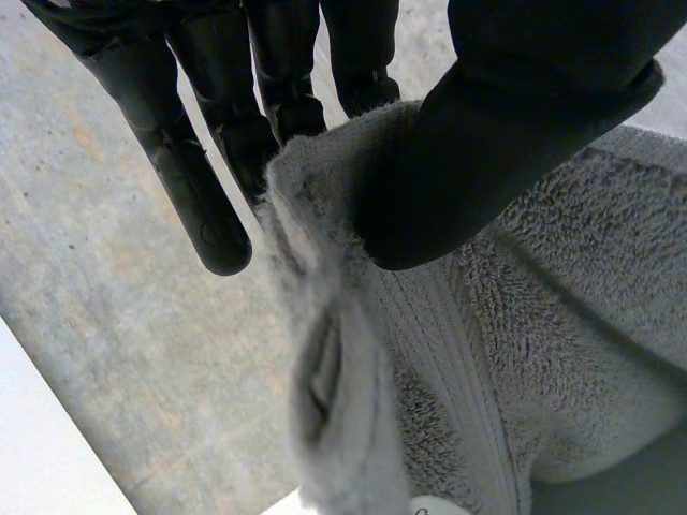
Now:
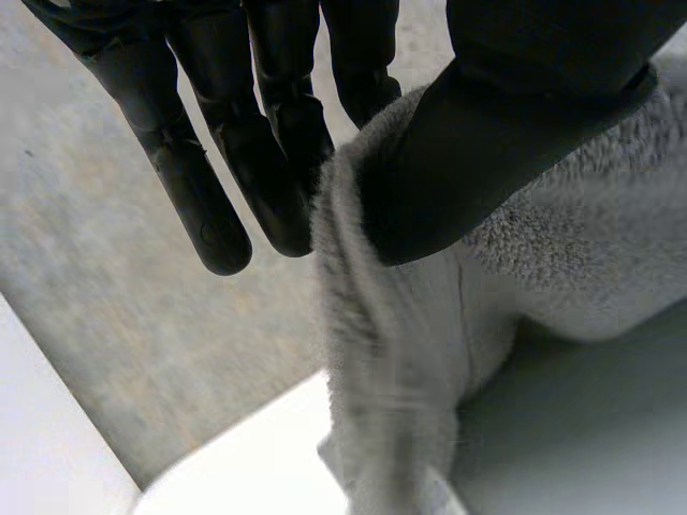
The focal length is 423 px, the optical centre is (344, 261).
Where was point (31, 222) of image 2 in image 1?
[74, 313]
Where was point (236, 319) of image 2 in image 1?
[271, 398]
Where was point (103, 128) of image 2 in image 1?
[140, 218]
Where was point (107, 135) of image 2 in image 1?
[144, 225]
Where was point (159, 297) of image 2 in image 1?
[195, 380]
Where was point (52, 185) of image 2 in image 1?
[93, 276]
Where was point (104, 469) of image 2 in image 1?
out of view
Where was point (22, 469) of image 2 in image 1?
out of view
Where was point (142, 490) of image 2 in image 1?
out of view
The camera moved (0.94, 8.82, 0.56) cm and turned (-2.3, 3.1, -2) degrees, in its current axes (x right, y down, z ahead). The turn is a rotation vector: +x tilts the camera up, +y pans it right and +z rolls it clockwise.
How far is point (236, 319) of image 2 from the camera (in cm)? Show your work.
Same point in image 1: (271, 398)
Lens distortion: small
With the camera's turn undone = (271, 398) rotated by (2.3, -3.1, 2) degrees = (244, 378)
Shift in y = 378 - 319 = 59 px
Pixels from centre = 378 - 261 = 117 px
Depth = (focal length · move down - pixels from centre · move ahead) / shift = (423 · 8.82 - 117 · 0.56) / 59 = (3730.86 - 65.52) / 59 = 3665.34 / 59 = 62.1 cm
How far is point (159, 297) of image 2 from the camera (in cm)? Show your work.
Same point in image 1: (195, 380)
Lens distortion: small
With the camera's turn undone = (195, 380) rotated by (2.3, -3.1, 2) degrees = (167, 358)
Shift in y = 358 - 297 = 61 px
Pixels from centre = 358 - 261 = 97 px
Depth = (focal length · move down - pixels from centre · move ahead) / shift = (423 · 8.82 - 97 · 0.56) / 61 = (3730.86 - 54.32) / 61 = 3676.54 / 61 = 60.3 cm
